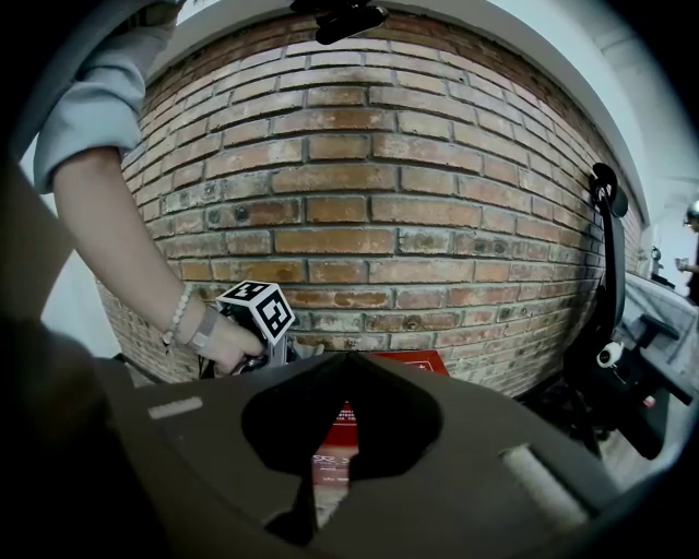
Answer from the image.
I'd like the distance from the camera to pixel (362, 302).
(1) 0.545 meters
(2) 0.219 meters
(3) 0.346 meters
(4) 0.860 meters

3

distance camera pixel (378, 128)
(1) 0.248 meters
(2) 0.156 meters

1

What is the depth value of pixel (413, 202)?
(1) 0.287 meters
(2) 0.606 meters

1

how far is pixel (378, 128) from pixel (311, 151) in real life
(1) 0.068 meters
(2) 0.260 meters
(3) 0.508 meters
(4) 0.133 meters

4

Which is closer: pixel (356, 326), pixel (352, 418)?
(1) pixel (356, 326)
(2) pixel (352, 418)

2

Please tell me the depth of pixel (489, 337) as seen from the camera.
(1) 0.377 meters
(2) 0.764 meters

1

